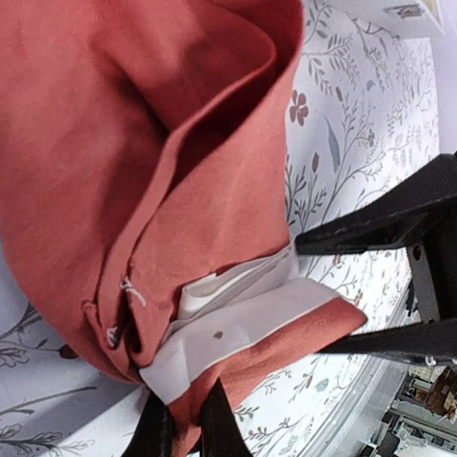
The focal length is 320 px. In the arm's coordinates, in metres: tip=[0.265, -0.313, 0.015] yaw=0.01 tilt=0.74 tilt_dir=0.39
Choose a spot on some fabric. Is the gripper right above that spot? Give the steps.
Fabric: pixel (149, 100)
Where the gripper would land: (162, 369)
Offset right in the image ≈ -0.010 m
Offset up in the image ≈ 0.083 m
Image right, in the arm's axes = (cos(yaw), sin(yaw)) = (cos(0.01), sin(0.01)) = (1.000, 0.010)
Image up, in the arm's axes = (-sin(yaw), cos(yaw)) = (-0.010, 1.000)
Move = offset right × image right + offset up × image up = -0.010 × (1.000, 0.010) + 0.083 × (-0.010, 1.000) = (-0.011, 0.083) m
Target = tip + move = (0.265, -0.313) + (-0.011, 0.083) = (0.254, -0.230) m
Distance to move = √((-0.011)² + 0.083²) = 0.084 m
Lined up (within 0.02 m)? 0.084 ≥ 0.02, so no
